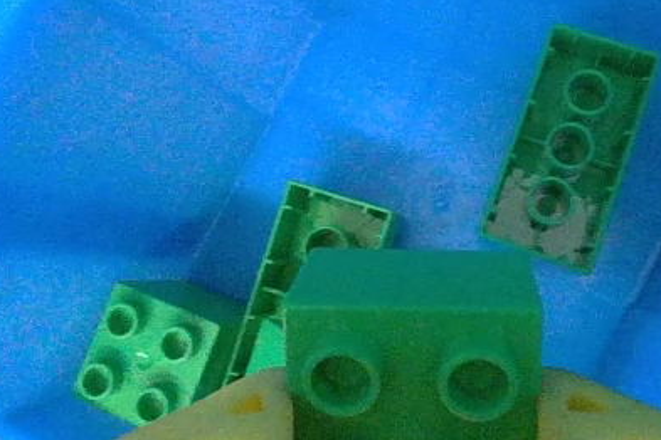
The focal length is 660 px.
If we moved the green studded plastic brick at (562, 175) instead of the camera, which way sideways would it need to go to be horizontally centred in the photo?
left
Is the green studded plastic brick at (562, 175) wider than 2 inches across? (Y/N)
N
